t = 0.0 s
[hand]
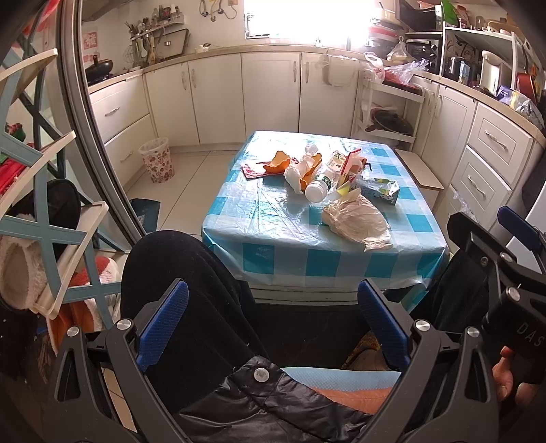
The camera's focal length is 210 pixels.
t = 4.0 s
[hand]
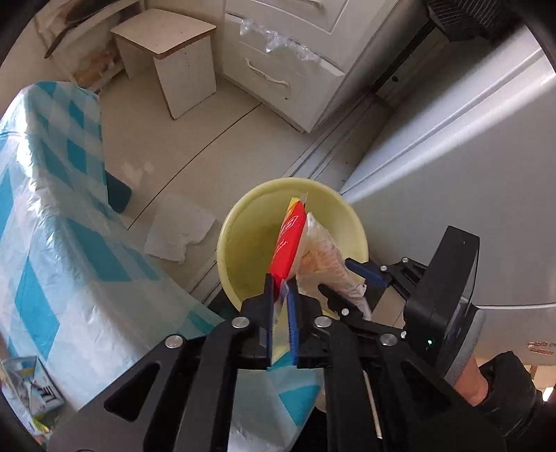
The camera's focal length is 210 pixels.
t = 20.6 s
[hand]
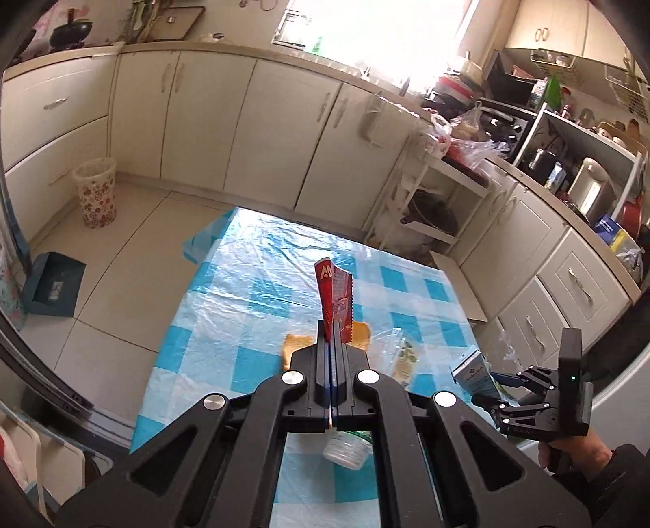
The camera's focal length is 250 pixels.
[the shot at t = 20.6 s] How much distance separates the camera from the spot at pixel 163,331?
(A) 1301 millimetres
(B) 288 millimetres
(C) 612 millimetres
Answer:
C
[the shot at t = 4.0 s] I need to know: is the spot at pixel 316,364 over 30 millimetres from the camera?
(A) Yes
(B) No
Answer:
A
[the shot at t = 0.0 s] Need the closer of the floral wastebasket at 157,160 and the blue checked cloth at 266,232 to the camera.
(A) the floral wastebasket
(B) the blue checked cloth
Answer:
B
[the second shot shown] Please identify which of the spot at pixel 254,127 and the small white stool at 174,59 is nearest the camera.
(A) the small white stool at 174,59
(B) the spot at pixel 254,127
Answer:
A
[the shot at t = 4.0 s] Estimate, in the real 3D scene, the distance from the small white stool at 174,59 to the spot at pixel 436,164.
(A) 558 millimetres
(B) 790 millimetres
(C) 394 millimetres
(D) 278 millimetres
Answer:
A
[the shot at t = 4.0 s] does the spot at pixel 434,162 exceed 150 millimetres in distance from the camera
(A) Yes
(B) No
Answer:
A
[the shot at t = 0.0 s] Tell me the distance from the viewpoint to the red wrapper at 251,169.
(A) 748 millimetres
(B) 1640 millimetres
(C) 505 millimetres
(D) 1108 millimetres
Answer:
C
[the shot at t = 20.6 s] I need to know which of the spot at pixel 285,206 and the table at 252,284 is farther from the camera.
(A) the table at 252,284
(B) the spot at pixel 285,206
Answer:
B
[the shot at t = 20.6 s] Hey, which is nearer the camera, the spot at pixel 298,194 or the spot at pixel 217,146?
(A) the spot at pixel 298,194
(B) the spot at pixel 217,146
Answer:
B
